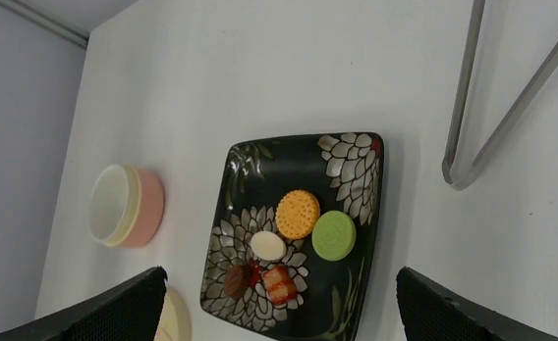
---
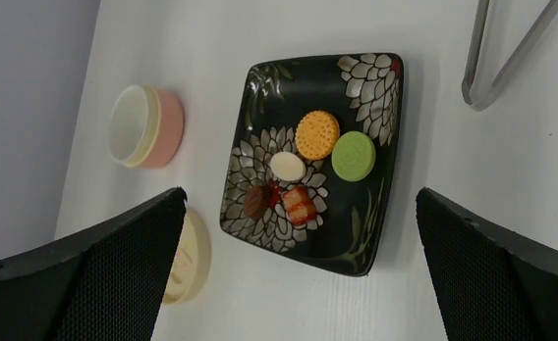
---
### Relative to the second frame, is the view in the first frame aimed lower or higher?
higher

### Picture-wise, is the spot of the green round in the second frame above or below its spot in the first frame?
above

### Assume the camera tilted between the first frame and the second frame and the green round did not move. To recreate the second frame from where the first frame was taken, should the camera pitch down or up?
down

